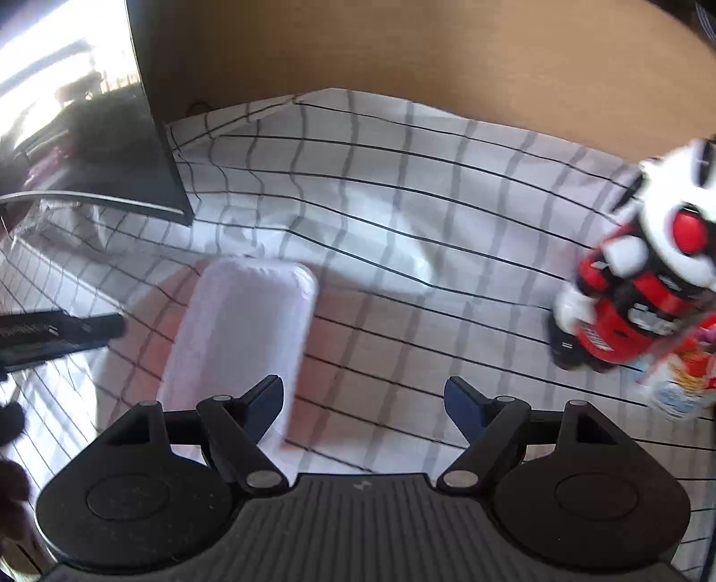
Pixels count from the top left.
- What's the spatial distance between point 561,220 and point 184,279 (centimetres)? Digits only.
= 37.6
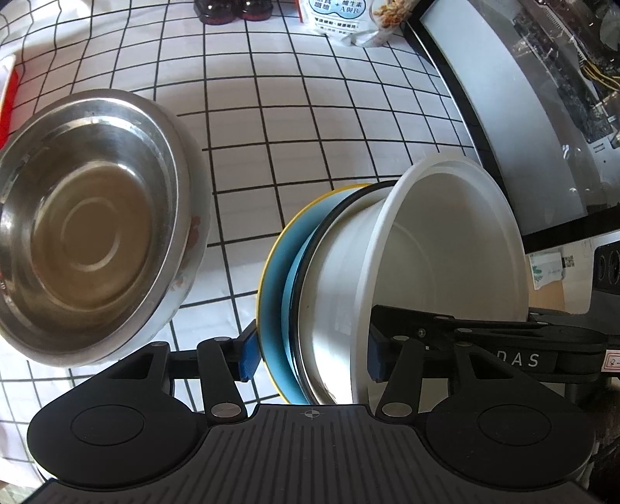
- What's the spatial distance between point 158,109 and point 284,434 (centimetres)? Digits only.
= 17.8
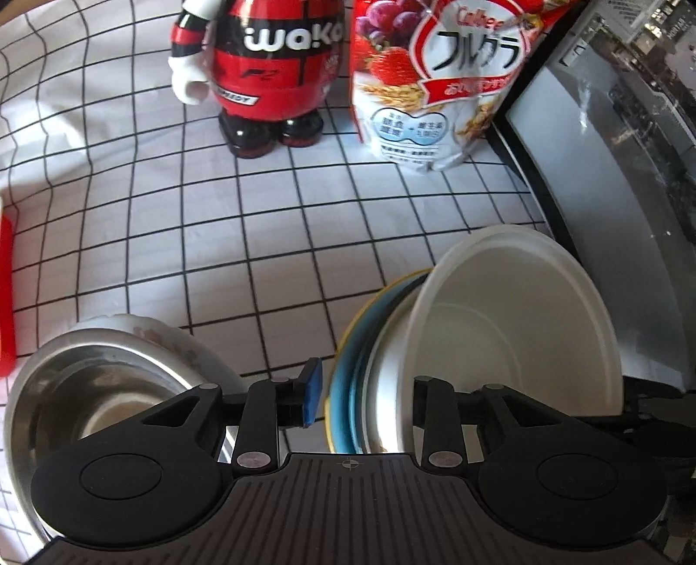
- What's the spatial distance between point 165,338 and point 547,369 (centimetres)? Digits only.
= 21.0
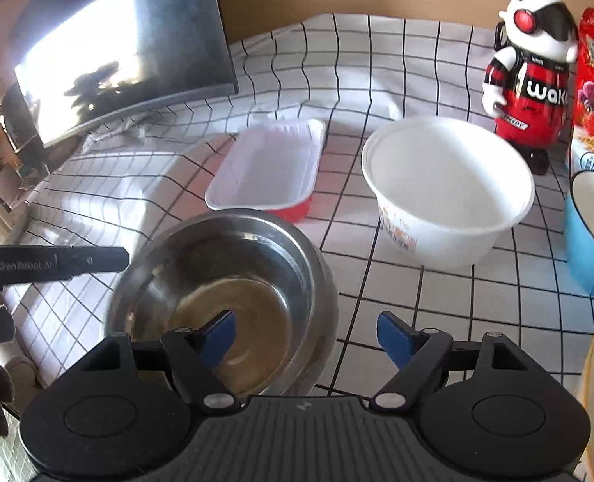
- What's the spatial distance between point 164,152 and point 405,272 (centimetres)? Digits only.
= 34.3
